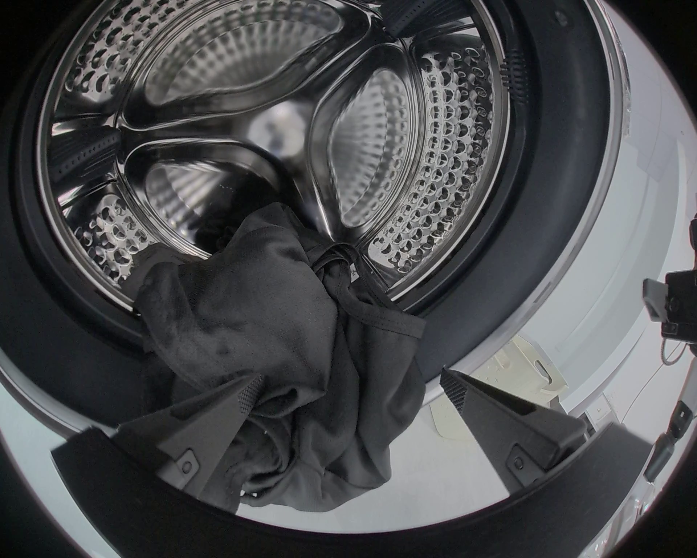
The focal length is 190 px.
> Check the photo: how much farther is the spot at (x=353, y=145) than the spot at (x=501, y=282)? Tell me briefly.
15.0 cm more distance.
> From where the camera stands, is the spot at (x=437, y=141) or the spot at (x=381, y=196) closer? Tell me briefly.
Looks like the spot at (x=437, y=141).
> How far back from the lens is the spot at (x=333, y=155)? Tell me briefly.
Around 25.4 cm.
